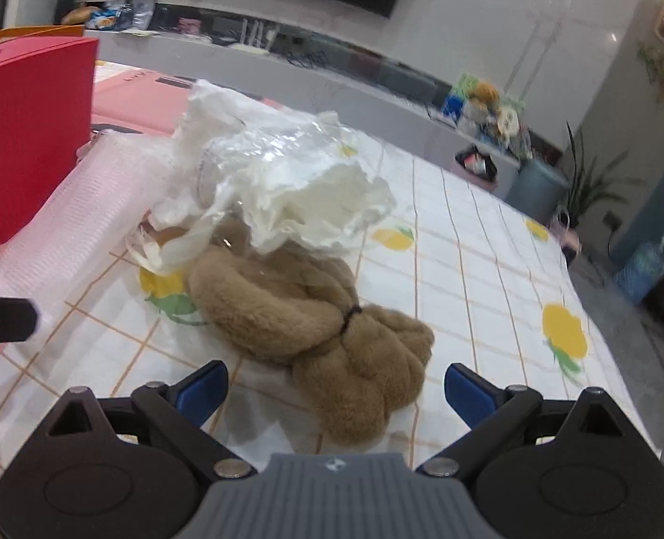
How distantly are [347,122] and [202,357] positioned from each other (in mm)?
1591

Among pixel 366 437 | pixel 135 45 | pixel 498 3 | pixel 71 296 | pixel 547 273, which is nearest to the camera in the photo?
pixel 366 437

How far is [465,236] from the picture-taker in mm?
360

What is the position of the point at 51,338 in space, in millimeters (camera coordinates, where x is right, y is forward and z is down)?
(-137, 130, 32)

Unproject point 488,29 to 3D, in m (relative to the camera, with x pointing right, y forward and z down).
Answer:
(0.775, 1.352, -1.219)

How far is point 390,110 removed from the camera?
58.84 inches

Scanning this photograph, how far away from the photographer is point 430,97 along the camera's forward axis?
1654 millimetres

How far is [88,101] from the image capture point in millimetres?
202

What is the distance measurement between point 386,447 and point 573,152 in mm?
2030

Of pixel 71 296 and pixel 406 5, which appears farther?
pixel 406 5

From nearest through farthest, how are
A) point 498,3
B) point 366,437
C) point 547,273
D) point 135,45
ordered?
point 366,437
point 547,273
point 498,3
point 135,45

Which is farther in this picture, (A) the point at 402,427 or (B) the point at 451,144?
(B) the point at 451,144

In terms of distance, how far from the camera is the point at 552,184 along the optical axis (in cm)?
130.7

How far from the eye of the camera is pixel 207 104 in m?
0.186

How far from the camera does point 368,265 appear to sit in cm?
26.0

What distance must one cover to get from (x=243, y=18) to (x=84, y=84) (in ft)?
6.069

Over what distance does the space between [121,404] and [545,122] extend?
209.7cm

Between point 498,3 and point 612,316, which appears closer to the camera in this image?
point 498,3

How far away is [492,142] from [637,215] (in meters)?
1.227

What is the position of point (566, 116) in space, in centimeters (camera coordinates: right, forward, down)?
(127.9, 150.5, -85.5)

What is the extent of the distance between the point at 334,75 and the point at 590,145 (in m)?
1.481

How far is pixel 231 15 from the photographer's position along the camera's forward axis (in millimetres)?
1527

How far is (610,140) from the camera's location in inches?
58.43
